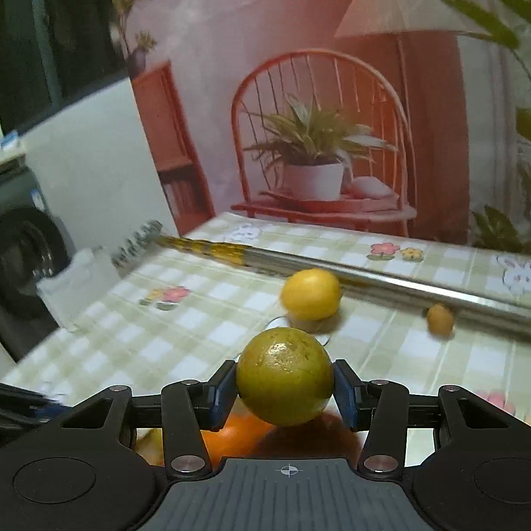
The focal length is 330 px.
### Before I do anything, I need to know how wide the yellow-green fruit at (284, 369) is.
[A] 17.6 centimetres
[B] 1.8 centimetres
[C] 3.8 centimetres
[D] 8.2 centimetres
C

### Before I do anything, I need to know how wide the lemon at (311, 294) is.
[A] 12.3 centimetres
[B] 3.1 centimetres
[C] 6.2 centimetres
C

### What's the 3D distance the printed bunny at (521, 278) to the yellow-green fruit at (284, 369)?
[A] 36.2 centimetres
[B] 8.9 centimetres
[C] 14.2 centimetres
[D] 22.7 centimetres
A

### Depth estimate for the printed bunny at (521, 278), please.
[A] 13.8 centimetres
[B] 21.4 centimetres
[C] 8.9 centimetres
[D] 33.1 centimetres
D

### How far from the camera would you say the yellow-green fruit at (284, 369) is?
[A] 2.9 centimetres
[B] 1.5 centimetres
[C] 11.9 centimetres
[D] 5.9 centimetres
C

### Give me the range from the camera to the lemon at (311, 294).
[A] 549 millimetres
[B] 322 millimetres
B

